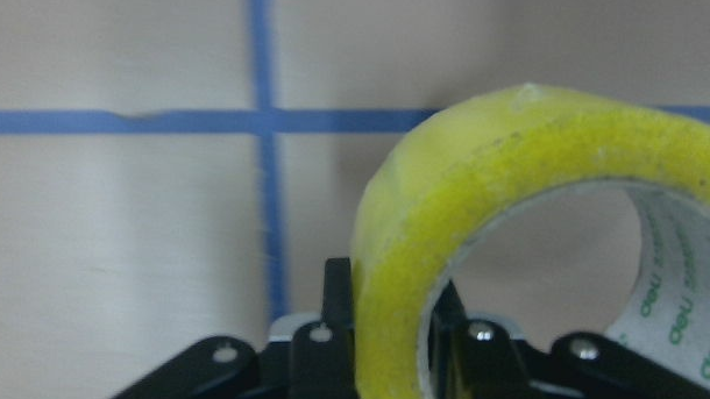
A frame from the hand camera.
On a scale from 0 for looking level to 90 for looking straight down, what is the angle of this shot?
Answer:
Roughly 73°
